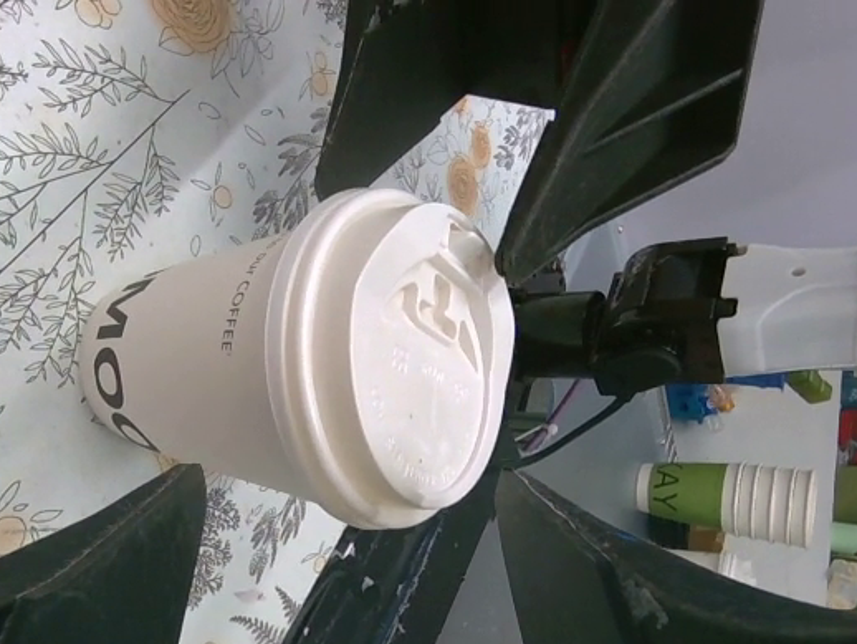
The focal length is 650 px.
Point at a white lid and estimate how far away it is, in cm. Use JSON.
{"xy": [392, 330], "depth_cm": 15.1}
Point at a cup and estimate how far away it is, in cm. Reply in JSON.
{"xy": [323, 363], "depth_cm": 14.1}
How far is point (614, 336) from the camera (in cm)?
40.4
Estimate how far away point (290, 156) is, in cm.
29.7
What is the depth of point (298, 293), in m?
0.140
